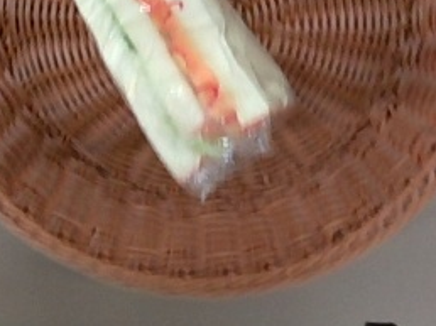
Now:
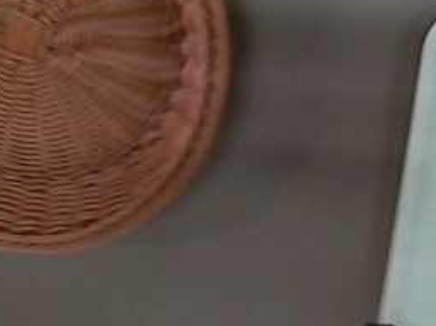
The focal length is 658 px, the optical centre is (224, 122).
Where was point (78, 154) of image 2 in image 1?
[291, 153]
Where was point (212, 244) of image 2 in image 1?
out of view
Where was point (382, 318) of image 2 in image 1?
out of view
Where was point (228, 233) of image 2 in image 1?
out of view
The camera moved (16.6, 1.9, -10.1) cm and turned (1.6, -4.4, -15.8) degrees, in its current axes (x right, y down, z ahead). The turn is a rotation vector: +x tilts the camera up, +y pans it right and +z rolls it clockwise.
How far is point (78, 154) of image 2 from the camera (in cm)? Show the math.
Match in image 1: (291, 153)
Lens distortion: small
Without the rotation = (291, 153) rotated by (-1.6, 4.4, 15.8) degrees = (328, 196)
Disparity in x = 328 - 78 = 250 px
Pixels from centre = 328 - 224 = 104 px
Depth = (focal length * move right - pixels from centre * move ahead) / disparity = (658 * 16.6 - 104 * (-10.1)) / 250 = (10922.8 - (-1050.4)) / 250 = 11973.2 / 250 = 47.9 cm
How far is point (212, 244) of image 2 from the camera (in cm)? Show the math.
Match in image 1: out of view, so can't triangulate
Depth ≈ 49.9 cm
